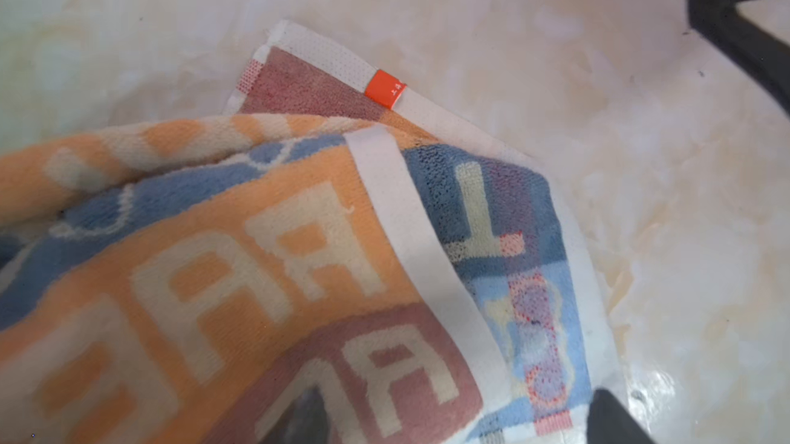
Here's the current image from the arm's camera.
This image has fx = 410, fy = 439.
vertical error from the tool axis to the towel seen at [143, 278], wrist view - Up 0.007 metres.
gripper lateral delta to the towel - Left 0.094 metres.
TCP to the towel along tool axis - 0.038 metres.
